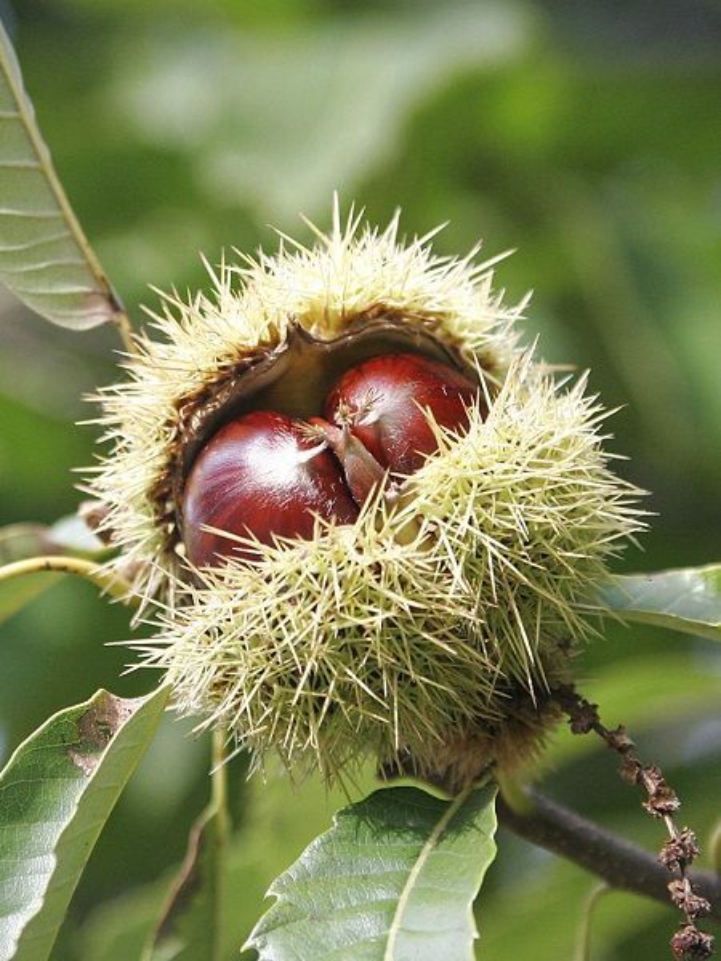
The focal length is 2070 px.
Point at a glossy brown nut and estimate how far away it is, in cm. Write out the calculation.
Position in the image: (260, 487)
Endpoints: (183, 521), (332, 455)
Size in the image = sqrt((332 - 183)^2 + (521 - 455)^2) = 163 px
True size: about 2.6 cm
Depth = focal length * true size / size in the image = 2070 * 2.6 / 163 = 33.0 cm
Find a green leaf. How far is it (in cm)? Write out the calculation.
Position in the image: (194, 897)
Endpoints: (178, 960), (217, 808)
Size in the image = sqrt((217 - 178)^2 + (960 - 808)^2) = 157 px
True size: about 2.9 cm
Depth = focal length * true size / size in the image = 2070 * 2.9 / 157 = 38.2 cm
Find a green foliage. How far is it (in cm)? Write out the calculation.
Position in the image: (386, 881)
Endpoints: (252, 945), (492, 827)
Size in the image = sqrt((492 - 252)^2 + (945 - 827)^2) = 267 px
True size: about 4.0 cm
Depth = focal length * true size / size in the image = 2070 * 4.0 / 267 = 31.0 cm
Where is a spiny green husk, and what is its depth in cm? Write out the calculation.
Position in the image: (391, 579)
Endpoints: (247, 261), (483, 766)
Size in the image = sqrt((483 - 247)^2 + (766 - 261)^2) = 557 px
True size: about 8.6 cm
Depth = focal length * true size / size in the image = 2070 * 8.6 / 557 = 32.0 cm
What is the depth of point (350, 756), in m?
0.324
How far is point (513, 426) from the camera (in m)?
0.323
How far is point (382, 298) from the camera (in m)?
0.346
